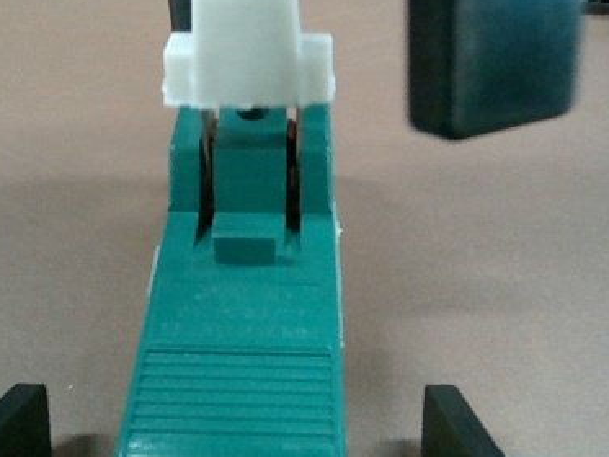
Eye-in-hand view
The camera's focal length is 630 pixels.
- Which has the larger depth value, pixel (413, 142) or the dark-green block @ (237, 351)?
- Pixel (413, 142).
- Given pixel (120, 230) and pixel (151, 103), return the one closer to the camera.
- Pixel (120, 230).
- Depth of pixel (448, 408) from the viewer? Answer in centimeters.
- 14.0 centimetres.
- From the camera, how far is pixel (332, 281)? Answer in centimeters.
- 14.6 centimetres.
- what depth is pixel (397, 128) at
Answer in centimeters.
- 24.5 centimetres.
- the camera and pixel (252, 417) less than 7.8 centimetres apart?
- No.
